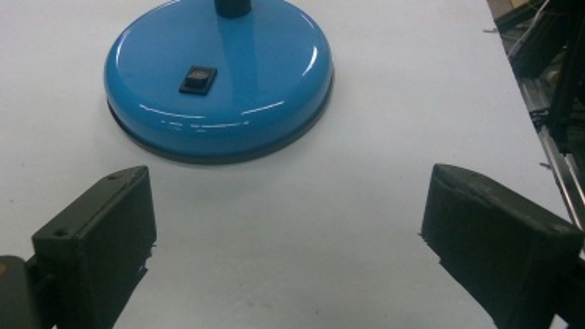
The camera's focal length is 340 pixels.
Does a 1in opening suffice to grasp the black rocker switch across its width? -> Yes
Along the viewing direction, how far away is the black rocker switch? Measure in inches. Just the number. -> 7.0
